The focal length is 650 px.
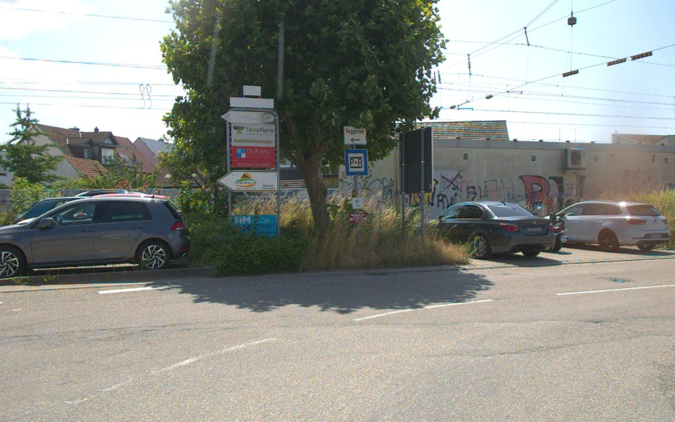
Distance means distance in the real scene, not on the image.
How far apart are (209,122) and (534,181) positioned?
14088 mm

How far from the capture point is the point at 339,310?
9504mm

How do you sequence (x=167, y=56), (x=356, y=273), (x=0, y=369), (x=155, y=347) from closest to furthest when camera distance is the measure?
(x=0, y=369) → (x=155, y=347) → (x=356, y=273) → (x=167, y=56)

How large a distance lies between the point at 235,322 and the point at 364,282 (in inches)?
161

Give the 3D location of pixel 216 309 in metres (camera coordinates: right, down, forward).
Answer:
(-1.78, 1.37, 9.61)

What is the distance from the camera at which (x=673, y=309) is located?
9735 millimetres

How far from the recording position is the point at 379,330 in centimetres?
807

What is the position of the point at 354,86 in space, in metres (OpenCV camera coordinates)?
(0.37, -2.57, 14.12)

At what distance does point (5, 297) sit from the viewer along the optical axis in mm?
10547

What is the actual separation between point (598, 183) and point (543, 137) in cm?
310

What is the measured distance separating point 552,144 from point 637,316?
1711 cm

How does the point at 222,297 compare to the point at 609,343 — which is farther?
the point at 222,297

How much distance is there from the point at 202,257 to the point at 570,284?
7.33m

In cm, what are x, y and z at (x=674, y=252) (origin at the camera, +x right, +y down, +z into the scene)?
(932, 110, 1792)

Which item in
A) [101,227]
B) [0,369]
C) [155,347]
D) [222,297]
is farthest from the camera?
[101,227]

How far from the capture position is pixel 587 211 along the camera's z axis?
65.2 feet

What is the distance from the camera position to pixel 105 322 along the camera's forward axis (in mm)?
8468

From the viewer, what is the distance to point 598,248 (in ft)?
62.5

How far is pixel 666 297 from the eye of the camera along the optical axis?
35.2 ft

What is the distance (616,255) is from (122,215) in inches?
488

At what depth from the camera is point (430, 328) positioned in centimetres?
811

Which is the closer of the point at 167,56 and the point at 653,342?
the point at 653,342
